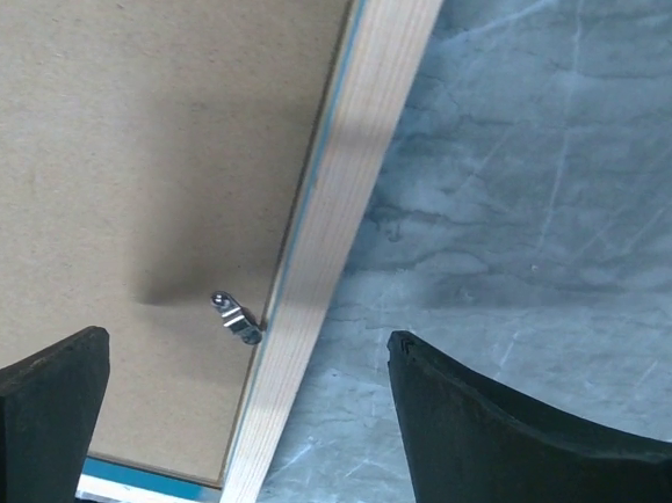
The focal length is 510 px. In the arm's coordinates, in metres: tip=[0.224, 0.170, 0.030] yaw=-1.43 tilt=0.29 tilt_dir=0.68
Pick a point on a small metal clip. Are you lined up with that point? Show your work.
Small metal clip: pixel (240, 323)
Going straight down, the gripper lands at: (256, 303)
Gap right in the picture ≈ -0.005 m
Gap up in the picture ≈ -0.007 m
Picture right, in the arm's axes = (cos(yaw), sin(yaw)) = (cos(-1.43), sin(-1.43)) = (0.140, -0.990)
Picture up, in the arm's axes = (-sin(yaw), cos(yaw)) = (0.990, 0.140)
Move = gap right × picture right + gap up × picture up = -0.005 × (0.140, -0.990) + (-0.007) × (0.990, 0.140) = (-0.008, 0.004) m
New position = tip + move = (0.224, 0.170) + (-0.008, 0.004) = (0.216, 0.174) m
Length of the move = √((-0.008)² + 0.004²) = 0.009 m
Lined up (within 0.02 m)? 0.009 < 0.02, so yes
